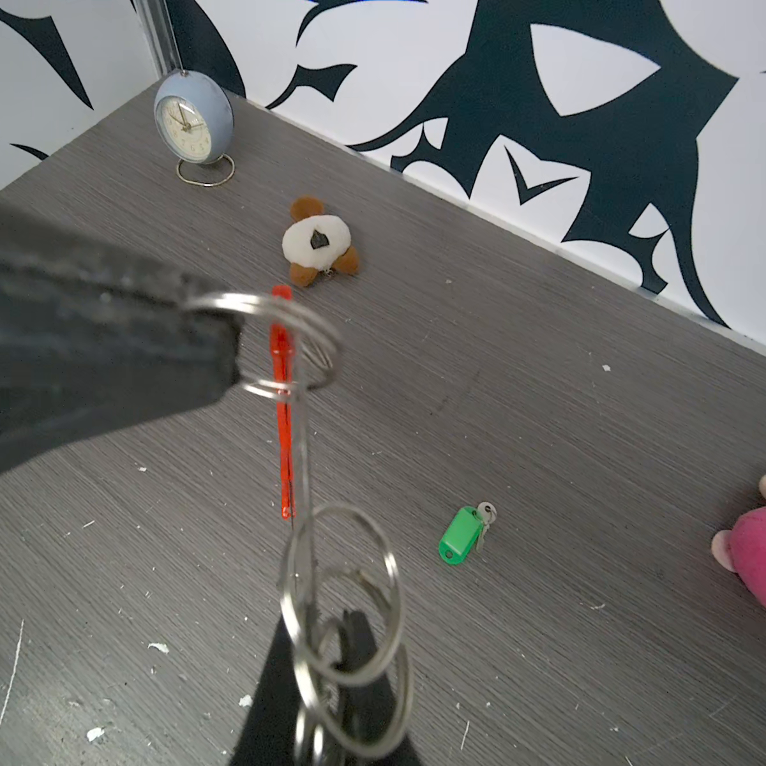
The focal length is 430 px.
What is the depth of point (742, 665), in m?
0.32
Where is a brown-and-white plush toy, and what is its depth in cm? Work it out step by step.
Location: (316, 243)
Edge pixels: (283, 247), (348, 230)
Size in the image = √((348 − 283)² + (247 − 230)²) = 67 px
Physical size ≈ 7.4 cm
Distance = focal length × physical size ÷ size in the image = 430 × 7.4 ÷ 67 = 47.5 cm
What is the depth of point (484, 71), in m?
0.45
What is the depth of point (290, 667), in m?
0.07
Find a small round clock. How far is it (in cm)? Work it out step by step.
Location: (193, 113)
Edge pixels: (158, 128), (233, 127)
Size in the image = √((233 − 158)² + (128 − 127)²) = 75 px
Physical size ≈ 9.0 cm
Distance = focal length × physical size ÷ size in the image = 430 × 9.0 ÷ 75 = 51.6 cm
